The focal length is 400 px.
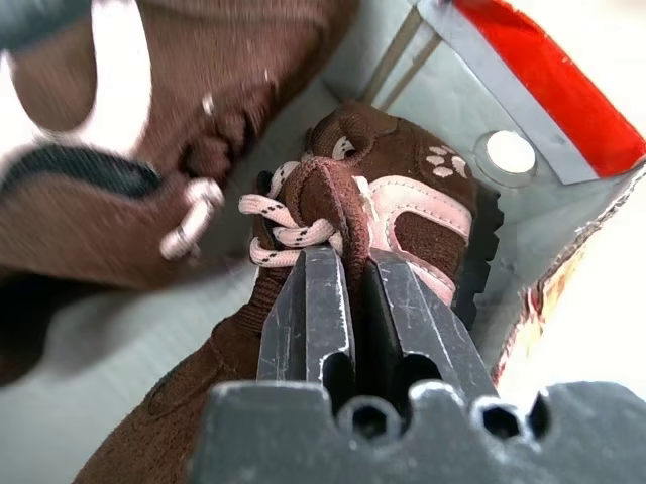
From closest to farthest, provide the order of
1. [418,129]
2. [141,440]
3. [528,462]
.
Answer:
[528,462] < [141,440] < [418,129]

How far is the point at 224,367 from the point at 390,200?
0.07 meters

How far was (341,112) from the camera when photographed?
137mm

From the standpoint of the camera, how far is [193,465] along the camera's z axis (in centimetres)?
4.5

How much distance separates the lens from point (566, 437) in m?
0.05

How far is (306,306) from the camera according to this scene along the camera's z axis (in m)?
0.07

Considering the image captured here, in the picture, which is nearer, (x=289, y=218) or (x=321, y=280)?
(x=321, y=280)

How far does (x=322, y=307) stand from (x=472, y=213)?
0.08m

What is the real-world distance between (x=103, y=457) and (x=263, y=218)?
7.1cm

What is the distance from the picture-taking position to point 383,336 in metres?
0.07

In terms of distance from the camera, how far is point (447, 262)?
11.7 cm

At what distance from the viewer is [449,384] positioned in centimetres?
5.8

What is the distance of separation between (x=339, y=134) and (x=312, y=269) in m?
0.07

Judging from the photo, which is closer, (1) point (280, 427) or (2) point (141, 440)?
(1) point (280, 427)

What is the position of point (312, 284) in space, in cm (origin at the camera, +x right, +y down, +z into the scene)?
(-0.1, 0.8, 7.5)

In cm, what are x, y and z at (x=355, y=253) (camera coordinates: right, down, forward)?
(0.9, 0.3, 9.0)

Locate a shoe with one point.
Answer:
[372, 217]

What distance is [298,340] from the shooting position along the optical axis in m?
0.07
